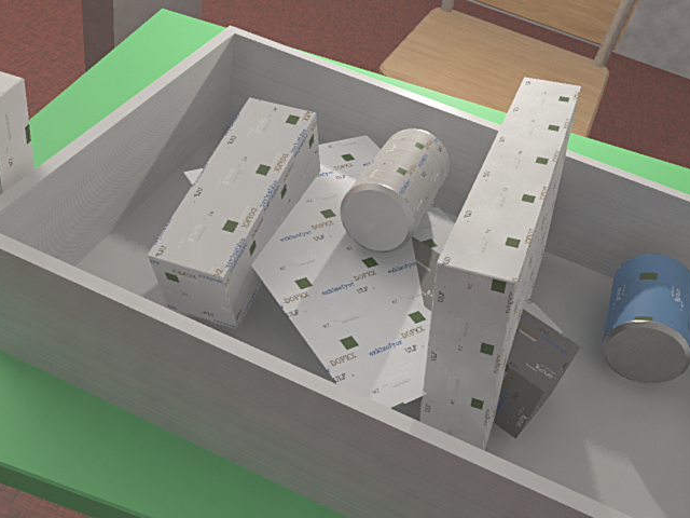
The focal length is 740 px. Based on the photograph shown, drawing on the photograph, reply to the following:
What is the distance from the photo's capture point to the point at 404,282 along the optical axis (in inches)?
24.87

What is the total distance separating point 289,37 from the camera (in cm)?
252.4

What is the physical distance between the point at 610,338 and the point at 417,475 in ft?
0.909

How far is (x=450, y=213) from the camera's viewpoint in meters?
0.825

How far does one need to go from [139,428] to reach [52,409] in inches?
2.66

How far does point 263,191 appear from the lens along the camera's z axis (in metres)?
0.608

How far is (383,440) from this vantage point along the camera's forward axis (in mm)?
472

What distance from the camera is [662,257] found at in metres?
0.716

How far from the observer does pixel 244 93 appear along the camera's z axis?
0.833 m

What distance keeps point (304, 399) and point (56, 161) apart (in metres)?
0.283

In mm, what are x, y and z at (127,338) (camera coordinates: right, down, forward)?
(-150, 55, 511)

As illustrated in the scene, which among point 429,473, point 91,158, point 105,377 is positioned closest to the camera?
point 429,473

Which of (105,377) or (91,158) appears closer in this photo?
(105,377)

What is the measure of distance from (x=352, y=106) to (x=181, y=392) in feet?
1.280

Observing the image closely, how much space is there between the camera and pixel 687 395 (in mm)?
691

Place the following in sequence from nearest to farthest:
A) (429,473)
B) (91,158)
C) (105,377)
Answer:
(429,473)
(105,377)
(91,158)

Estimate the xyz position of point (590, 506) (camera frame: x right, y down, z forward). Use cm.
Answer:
(14.6, 14.8, 44.5)

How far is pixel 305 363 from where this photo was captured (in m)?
0.633

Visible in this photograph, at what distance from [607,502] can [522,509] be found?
0.545 feet

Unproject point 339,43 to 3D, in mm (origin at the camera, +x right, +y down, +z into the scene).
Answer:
(-21, -742, 2557)

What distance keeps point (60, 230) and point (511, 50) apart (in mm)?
1314
